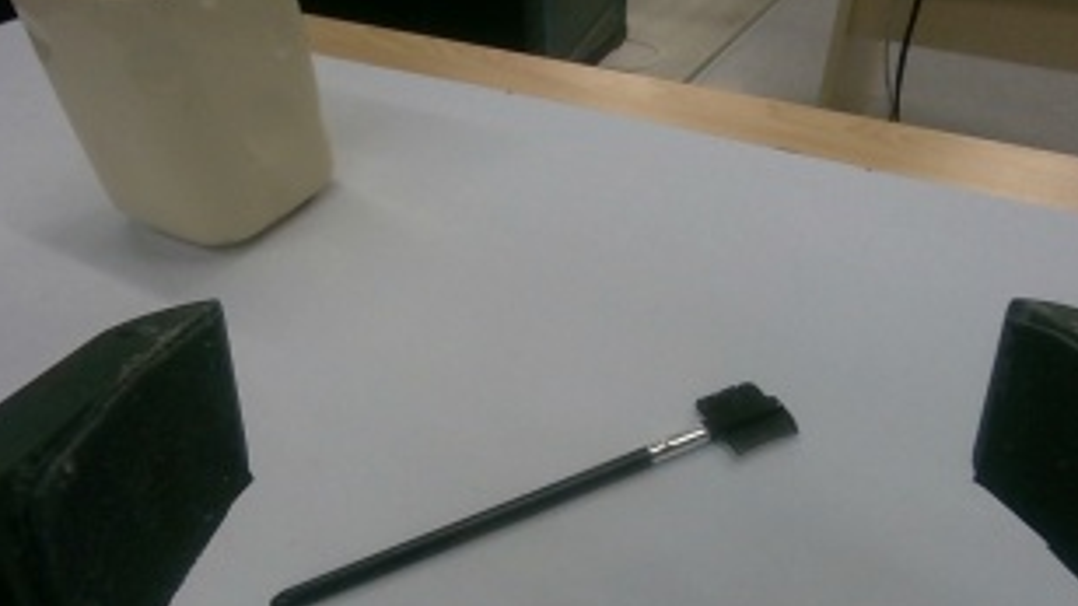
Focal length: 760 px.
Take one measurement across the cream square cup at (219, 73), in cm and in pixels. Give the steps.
Real span ≈ 10.0 cm
Edges: (67, 118), (309, 48)
Span in the image = √((309 − 67)² + (118 − 48)²) = 252 px
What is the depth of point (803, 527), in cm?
21.2
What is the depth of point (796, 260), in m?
0.305
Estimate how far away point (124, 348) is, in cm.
7.8
